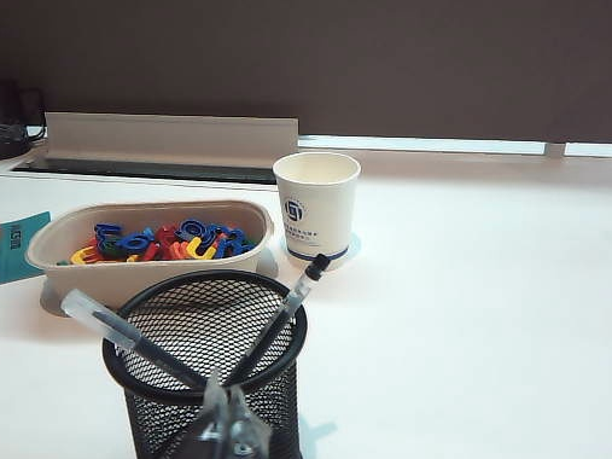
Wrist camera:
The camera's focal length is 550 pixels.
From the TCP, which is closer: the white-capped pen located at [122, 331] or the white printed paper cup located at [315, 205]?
The white-capped pen, it's closer.
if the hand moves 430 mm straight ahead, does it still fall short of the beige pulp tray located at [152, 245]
Nope.
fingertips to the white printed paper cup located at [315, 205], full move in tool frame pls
Go 33 mm right, 156 mm down and 302 mm forward.
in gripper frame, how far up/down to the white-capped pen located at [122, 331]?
The gripper's vertical error to the white-capped pen located at [122, 331], expressed in its own frame, is 91 mm down.
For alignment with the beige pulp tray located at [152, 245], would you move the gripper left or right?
The beige pulp tray located at [152, 245]? left.
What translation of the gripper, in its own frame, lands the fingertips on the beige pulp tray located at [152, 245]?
The fingertips will meet the beige pulp tray located at [152, 245] after a gripper-frame move of 102 mm left, 198 mm down and 303 mm forward.
